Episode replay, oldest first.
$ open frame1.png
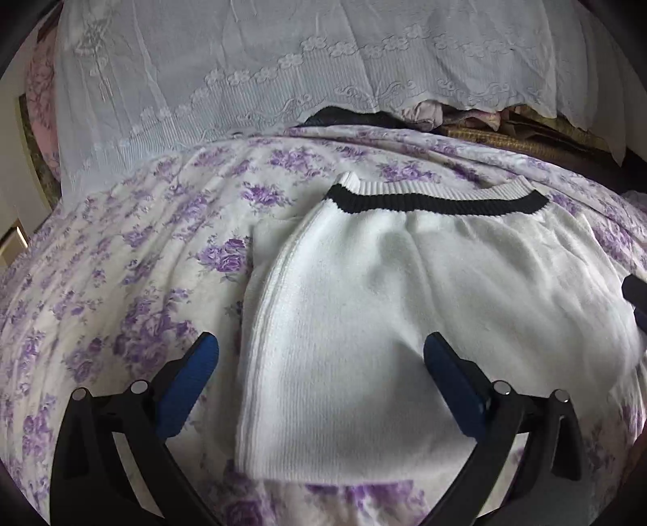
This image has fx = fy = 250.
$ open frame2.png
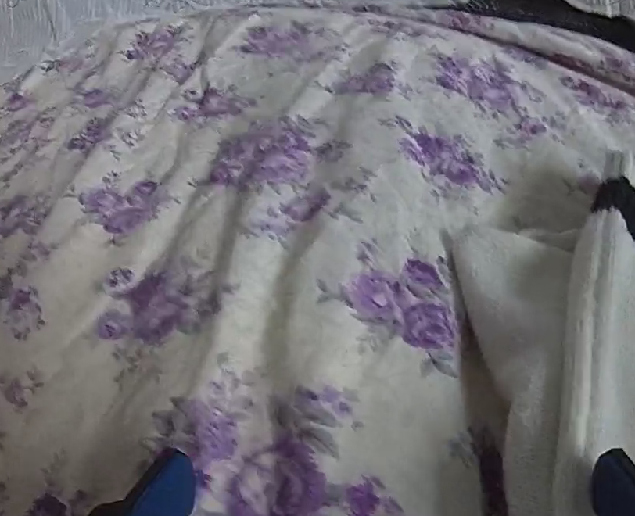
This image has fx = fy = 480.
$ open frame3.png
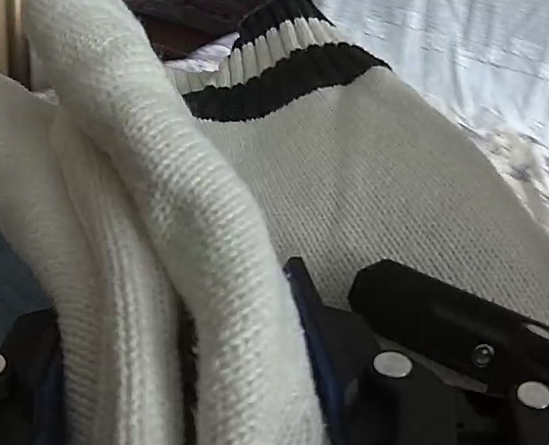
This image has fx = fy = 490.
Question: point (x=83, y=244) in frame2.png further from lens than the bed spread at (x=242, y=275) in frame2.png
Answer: yes

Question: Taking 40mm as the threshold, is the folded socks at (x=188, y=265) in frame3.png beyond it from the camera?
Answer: yes

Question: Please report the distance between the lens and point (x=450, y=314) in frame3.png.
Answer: Its depth is about 110mm.

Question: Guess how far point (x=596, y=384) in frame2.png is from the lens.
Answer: 117mm, roughly.

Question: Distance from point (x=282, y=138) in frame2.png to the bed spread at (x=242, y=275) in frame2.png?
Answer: Looks like 101mm.

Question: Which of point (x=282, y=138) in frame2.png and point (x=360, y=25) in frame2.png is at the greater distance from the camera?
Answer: That would be point (x=360, y=25) in frame2.png.

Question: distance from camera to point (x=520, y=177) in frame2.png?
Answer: Roughly 234mm from the viewpoint.

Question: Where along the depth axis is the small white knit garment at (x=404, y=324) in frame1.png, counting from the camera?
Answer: 132mm from the camera.

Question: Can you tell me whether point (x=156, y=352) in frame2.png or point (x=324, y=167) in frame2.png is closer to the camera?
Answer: The closer one is point (x=156, y=352) in frame2.png.

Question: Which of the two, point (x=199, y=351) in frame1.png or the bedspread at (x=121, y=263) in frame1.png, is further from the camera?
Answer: Farther: the bedspread at (x=121, y=263) in frame1.png

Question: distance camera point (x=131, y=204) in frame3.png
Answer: I'd say 93mm.

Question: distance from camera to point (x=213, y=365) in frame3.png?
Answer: 78mm.

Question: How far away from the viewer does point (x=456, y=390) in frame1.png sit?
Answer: Point (x=456, y=390) in frame1.png sits about 74mm away.

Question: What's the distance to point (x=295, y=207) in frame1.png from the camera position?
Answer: Maybe 252mm.

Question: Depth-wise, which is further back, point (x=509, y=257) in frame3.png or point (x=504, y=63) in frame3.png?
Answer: Point (x=504, y=63) in frame3.png is further.

